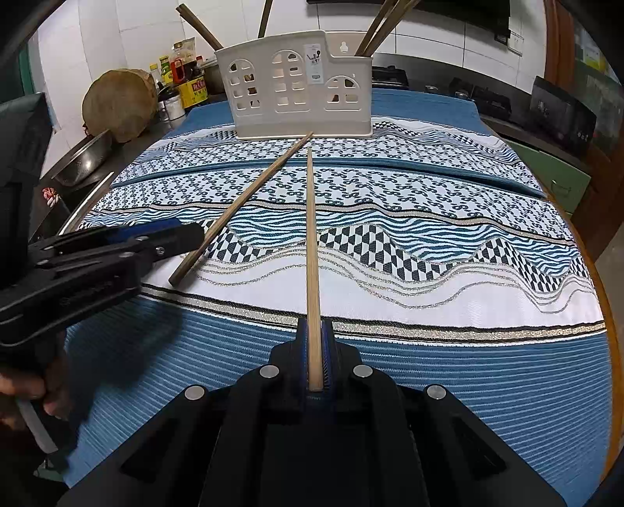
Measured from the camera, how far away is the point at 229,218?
190 millimetres

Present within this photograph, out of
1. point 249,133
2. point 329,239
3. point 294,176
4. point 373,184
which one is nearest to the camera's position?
point 329,239

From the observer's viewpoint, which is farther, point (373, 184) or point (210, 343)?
point (373, 184)

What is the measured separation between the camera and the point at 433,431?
0.049m

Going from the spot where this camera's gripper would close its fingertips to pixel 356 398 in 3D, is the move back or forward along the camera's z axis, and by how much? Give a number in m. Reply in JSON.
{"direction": "back", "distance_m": 0.062}

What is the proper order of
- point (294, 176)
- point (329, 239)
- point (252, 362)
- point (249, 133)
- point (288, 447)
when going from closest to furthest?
point (288, 447) → point (252, 362) → point (329, 239) → point (294, 176) → point (249, 133)

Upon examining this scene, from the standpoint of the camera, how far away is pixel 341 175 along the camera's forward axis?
0.217 meters

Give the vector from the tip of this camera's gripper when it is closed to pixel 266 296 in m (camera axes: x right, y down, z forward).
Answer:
(-0.028, -0.017, 0.017)

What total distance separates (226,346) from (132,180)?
13.15 inches

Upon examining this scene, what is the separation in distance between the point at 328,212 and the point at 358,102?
0.161 meters

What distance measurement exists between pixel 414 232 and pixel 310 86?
0.673 feet

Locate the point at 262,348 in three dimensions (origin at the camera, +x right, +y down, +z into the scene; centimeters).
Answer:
(-2.7, 4.6, 12.7)

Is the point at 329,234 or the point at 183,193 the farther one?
the point at 183,193

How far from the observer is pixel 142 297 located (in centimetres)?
15.4

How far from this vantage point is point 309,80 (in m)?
0.215

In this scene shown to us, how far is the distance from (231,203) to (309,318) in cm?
13.9

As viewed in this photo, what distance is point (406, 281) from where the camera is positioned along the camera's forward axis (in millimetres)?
142

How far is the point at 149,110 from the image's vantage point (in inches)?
20.36

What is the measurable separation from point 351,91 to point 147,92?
0.685m

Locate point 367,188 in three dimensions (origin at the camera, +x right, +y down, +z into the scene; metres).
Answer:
(0.049, -0.066, 0.196)

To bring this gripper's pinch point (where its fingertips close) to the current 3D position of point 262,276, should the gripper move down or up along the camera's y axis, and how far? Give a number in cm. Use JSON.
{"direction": "up", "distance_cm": 3.0}

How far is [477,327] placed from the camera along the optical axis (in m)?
0.117

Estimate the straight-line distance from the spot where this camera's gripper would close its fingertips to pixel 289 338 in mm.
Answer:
13

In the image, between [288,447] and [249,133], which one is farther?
[249,133]

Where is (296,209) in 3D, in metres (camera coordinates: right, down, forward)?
(-0.012, -0.046, 0.192)

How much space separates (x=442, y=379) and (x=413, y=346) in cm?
2.6

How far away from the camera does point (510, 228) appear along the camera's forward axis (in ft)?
0.522
